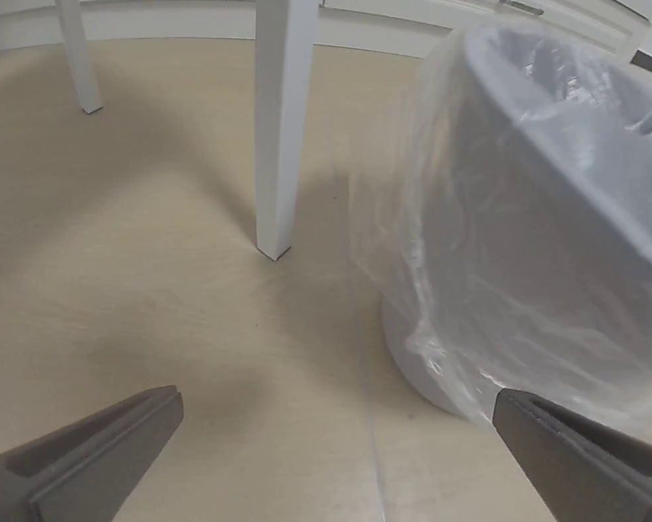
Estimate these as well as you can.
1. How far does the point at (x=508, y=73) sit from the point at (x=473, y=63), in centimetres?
1.7 centimetres
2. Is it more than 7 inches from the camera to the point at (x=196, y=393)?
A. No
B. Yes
B
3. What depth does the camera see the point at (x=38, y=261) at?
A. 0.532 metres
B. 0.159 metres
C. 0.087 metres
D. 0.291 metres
D
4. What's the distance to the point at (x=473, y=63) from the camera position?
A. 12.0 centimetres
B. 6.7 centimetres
A
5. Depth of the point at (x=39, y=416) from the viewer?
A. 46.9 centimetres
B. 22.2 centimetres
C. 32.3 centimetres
B
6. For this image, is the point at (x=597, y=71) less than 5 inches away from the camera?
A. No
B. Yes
A
